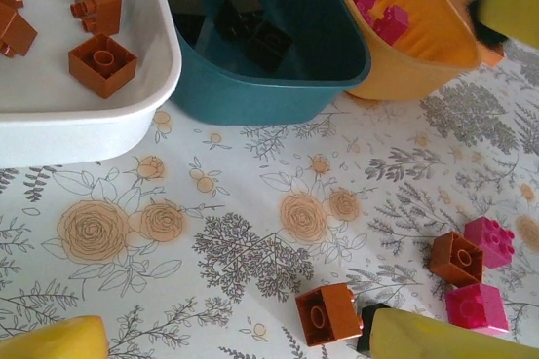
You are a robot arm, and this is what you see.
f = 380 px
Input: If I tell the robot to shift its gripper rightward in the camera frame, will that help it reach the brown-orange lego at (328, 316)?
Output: yes
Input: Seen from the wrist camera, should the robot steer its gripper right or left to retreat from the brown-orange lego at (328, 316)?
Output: left
